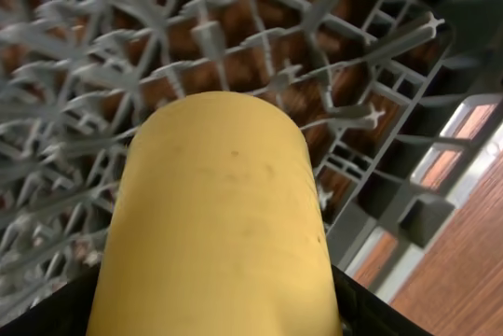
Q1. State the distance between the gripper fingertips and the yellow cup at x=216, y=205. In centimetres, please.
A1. about 3.6 cm

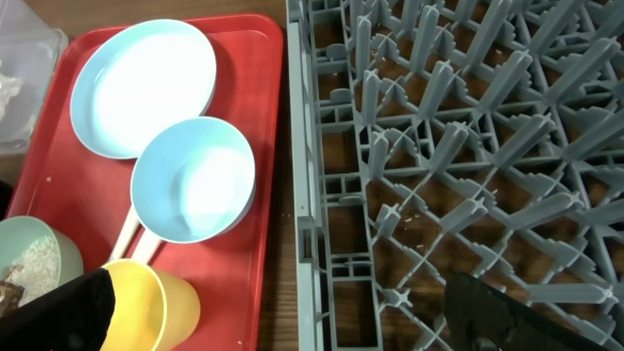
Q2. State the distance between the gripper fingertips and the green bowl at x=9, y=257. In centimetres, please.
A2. about 38.0 cm

